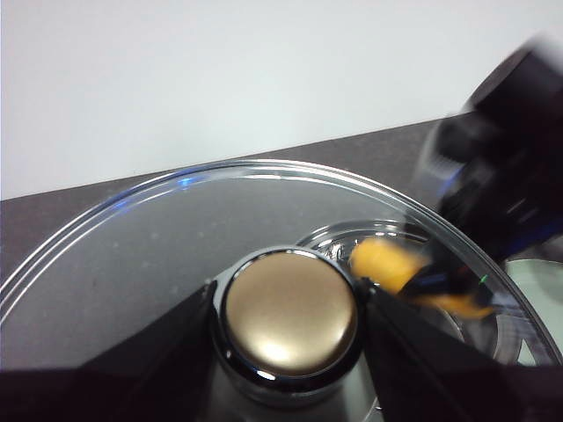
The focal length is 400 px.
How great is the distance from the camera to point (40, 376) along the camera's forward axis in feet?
0.19

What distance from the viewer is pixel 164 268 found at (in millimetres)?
185

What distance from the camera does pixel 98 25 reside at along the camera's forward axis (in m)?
0.65

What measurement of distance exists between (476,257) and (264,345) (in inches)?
5.46

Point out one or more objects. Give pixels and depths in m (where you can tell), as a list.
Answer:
- corn [387, 265]: 0.202 m
- glass lid [133, 255]

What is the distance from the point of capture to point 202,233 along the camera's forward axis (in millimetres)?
193

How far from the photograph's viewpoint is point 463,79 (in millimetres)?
953

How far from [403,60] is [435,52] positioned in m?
0.08

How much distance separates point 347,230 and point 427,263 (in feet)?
0.14

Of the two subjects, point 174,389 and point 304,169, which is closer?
point 174,389

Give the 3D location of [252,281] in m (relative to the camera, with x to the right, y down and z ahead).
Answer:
(-0.010, 0.019, 0.110)

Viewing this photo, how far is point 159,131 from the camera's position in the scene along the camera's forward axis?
784mm

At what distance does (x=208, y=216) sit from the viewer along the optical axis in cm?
19.7

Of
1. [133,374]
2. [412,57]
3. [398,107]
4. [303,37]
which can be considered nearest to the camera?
[133,374]

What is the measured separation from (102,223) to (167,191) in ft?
0.11

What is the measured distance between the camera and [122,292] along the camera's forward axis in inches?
6.99

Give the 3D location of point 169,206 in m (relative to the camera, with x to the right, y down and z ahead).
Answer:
(-0.058, -0.003, 0.196)

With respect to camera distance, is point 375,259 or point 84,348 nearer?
point 84,348
